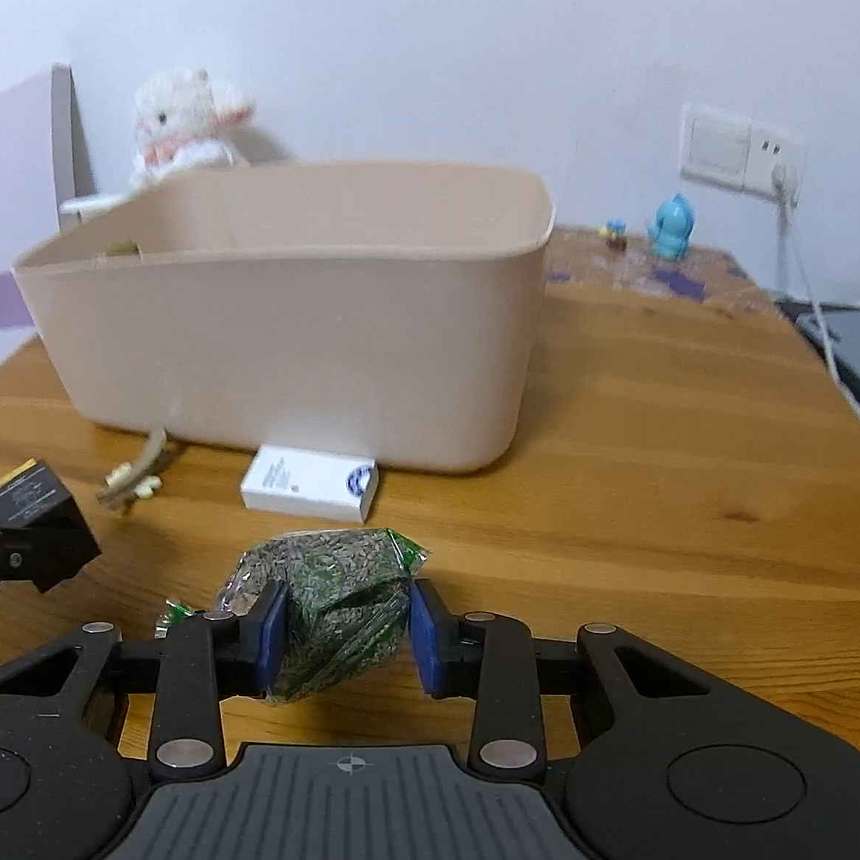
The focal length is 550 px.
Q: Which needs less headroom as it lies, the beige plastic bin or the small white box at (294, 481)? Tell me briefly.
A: It's the small white box.
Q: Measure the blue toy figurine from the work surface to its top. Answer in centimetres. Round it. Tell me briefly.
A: It stands 6 centimeters high.
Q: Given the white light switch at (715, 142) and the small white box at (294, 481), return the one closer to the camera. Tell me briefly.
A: The closer one is the small white box.
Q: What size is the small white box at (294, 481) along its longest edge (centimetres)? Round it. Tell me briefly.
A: Roughly 6 centimeters at its longest.
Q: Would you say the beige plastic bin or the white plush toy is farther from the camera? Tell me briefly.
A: The white plush toy is deeper.
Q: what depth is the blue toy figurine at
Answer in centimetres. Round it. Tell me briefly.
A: Around 48 centimeters.
